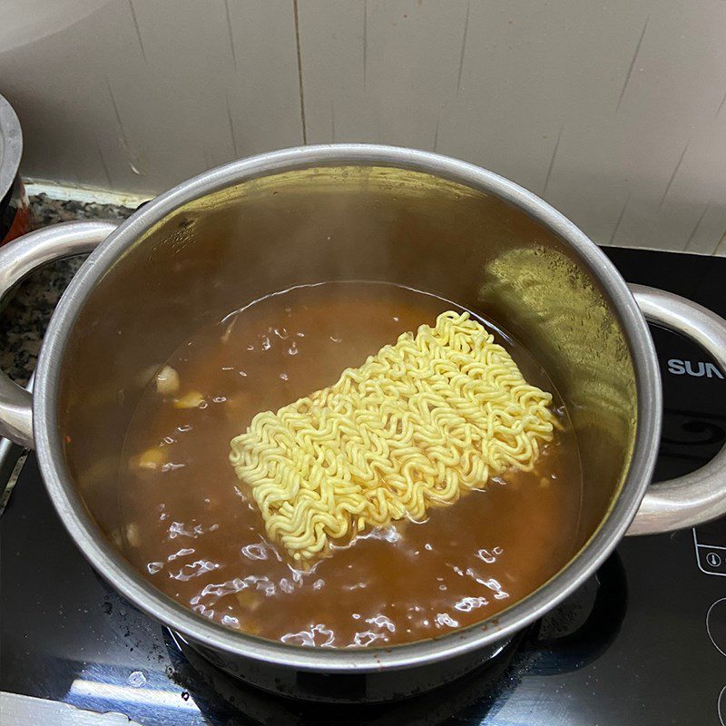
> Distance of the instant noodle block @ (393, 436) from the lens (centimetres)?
45.7 centimetres, roughly.
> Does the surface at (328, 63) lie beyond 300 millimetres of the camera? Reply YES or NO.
YES.
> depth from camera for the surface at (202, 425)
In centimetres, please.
The depth is 46.4 centimetres.
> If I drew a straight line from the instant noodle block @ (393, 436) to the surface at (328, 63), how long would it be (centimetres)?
About 15.9 centimetres apart.
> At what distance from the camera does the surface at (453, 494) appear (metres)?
That's 0.442 metres.
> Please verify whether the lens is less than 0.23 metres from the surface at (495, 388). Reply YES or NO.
NO.
